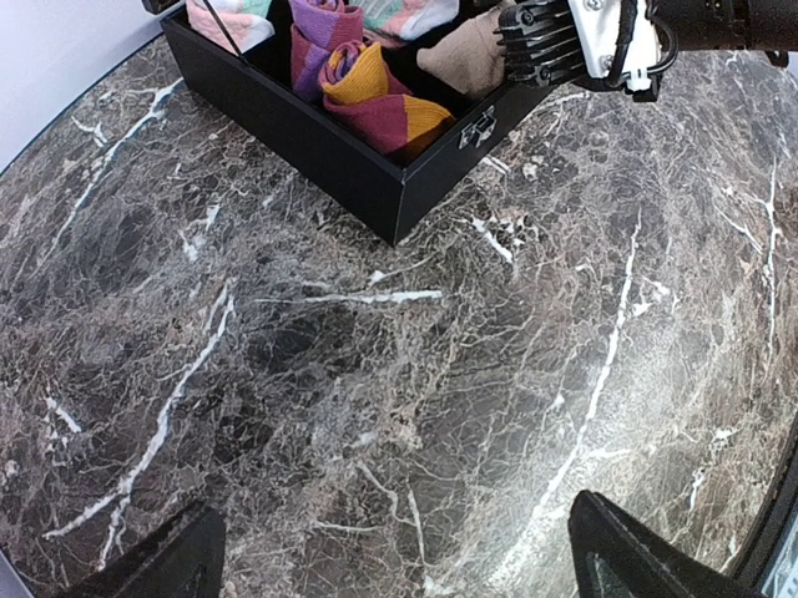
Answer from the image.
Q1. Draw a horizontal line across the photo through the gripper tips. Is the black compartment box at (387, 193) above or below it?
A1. above

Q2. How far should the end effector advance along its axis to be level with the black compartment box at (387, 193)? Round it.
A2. 0.16 m

